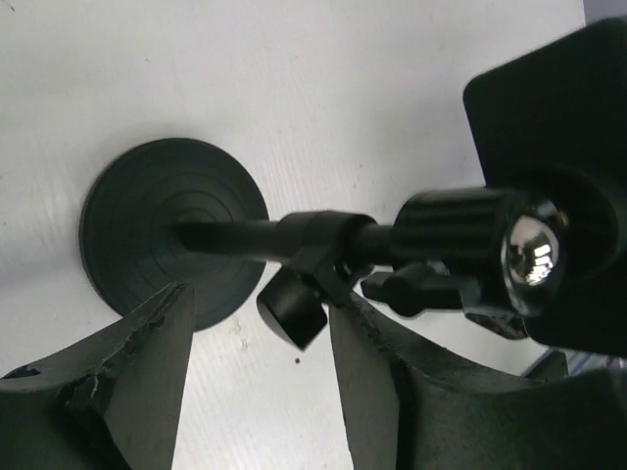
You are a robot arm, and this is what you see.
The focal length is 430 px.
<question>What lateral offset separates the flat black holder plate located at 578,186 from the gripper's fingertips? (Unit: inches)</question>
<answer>Approximately 3.2in right.</answer>
